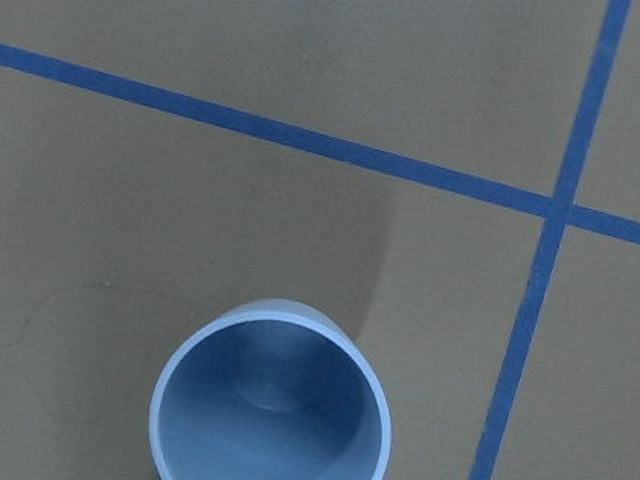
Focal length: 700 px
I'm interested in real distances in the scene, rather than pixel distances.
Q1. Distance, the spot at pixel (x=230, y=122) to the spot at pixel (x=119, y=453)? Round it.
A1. Approx. 0.17 m

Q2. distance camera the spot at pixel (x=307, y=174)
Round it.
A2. Approx. 0.34 m

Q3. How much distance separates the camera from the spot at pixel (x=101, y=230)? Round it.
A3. Approx. 0.33 m

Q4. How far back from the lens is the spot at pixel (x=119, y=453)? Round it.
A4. Approx. 0.34 m

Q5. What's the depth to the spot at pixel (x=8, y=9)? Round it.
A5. Approx. 0.33 m

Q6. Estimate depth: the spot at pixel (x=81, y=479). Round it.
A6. Approx. 0.34 m

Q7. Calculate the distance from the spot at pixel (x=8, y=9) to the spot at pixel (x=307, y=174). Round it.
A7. Approx. 0.16 m

